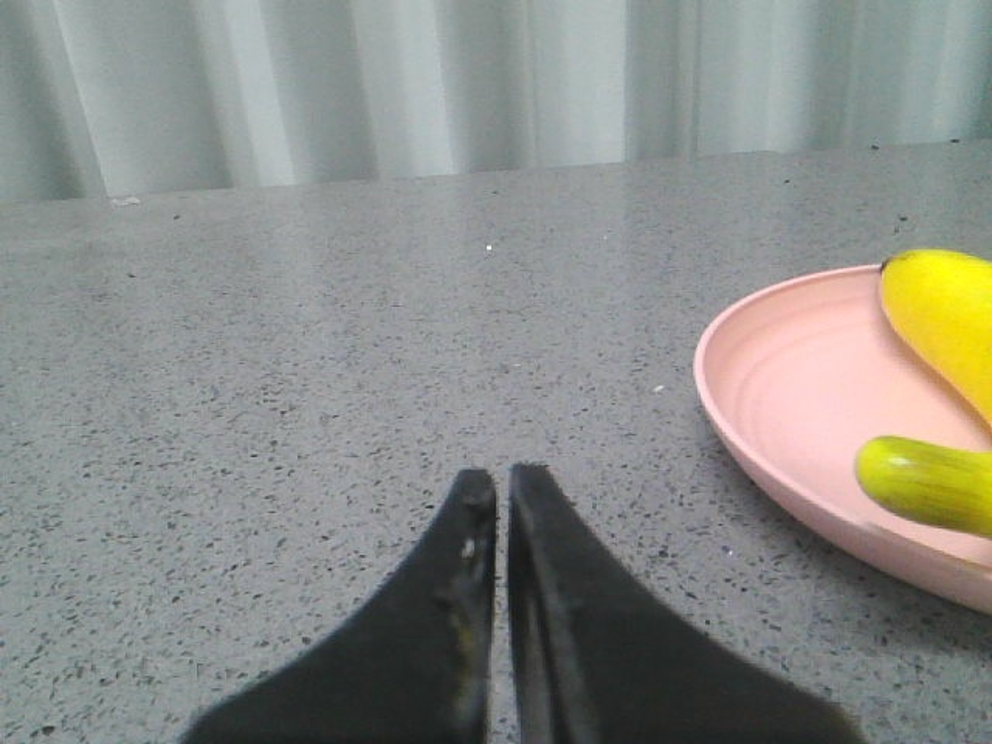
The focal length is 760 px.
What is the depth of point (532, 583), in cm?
8.2
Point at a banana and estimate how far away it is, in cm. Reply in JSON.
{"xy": [932, 484], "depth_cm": 15.6}
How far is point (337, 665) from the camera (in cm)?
6.2
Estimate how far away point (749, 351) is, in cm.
29.3
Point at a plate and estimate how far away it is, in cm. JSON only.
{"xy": [803, 372], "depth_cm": 29.4}
